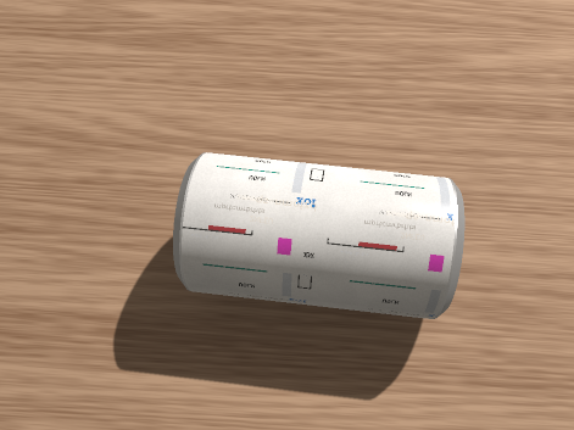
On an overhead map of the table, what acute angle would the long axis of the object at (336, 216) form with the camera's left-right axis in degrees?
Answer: 8°
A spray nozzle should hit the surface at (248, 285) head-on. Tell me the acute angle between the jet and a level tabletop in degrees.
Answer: 14°
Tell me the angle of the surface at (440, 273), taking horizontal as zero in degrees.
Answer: 43°
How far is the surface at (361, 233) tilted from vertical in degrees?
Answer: 69°
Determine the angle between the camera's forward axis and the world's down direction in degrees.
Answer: 27°
